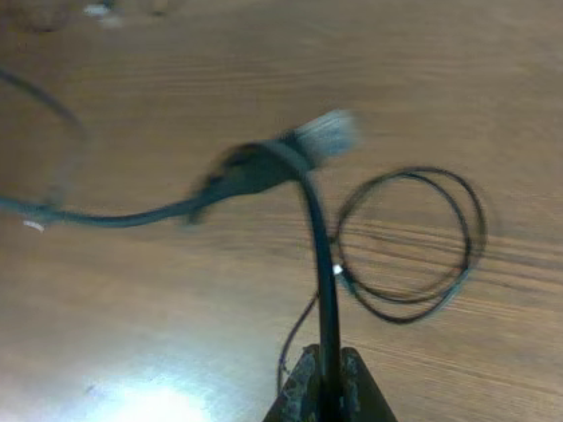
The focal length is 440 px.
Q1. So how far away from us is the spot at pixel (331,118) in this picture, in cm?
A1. Depth: 41.0 cm.

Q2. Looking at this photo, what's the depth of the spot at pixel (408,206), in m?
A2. About 0.355 m from the camera.

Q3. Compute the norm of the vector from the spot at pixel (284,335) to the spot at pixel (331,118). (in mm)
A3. Roughly 206 mm.

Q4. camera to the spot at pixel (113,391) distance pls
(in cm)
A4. Close to 50.0 cm.

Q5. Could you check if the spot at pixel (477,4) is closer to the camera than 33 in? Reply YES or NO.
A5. YES

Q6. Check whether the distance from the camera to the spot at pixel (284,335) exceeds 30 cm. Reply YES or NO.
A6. YES

